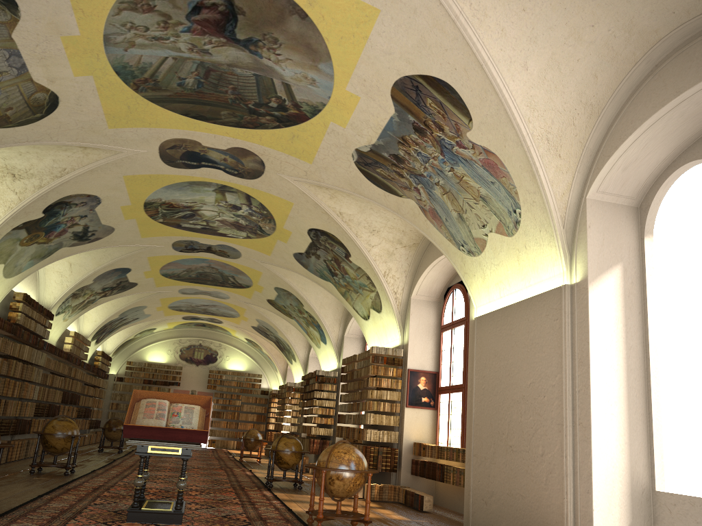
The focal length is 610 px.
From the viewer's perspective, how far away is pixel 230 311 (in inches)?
1280

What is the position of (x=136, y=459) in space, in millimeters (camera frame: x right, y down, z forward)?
(-7773, 6710, 22054)

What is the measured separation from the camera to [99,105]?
37.7 feet

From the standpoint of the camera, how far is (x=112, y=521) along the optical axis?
29.5 ft

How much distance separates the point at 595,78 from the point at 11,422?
18277 mm

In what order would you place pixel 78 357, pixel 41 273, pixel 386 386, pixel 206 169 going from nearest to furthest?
pixel 206 169 → pixel 386 386 → pixel 41 273 → pixel 78 357

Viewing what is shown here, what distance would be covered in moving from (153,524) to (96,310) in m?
21.9

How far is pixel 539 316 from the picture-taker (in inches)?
384

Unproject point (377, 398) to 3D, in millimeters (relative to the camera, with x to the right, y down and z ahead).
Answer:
(681, 3180, 15682)

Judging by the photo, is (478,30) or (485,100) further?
(485,100)

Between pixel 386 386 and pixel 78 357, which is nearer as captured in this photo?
pixel 386 386

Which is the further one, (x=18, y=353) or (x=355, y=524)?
(x=18, y=353)

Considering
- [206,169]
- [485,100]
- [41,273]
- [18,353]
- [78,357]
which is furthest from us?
[78,357]

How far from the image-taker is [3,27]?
8.78 meters

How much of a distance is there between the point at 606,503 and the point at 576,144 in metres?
5.03

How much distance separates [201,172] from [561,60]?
9.46 meters

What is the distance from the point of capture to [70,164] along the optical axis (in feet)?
45.1

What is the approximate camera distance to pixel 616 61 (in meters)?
8.04

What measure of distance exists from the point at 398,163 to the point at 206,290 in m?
18.8

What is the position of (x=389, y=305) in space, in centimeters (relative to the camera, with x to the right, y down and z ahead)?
(105, 83, 1677)

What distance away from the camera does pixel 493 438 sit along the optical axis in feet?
35.1

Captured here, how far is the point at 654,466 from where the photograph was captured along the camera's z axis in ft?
27.1

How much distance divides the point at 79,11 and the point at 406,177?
616 cm
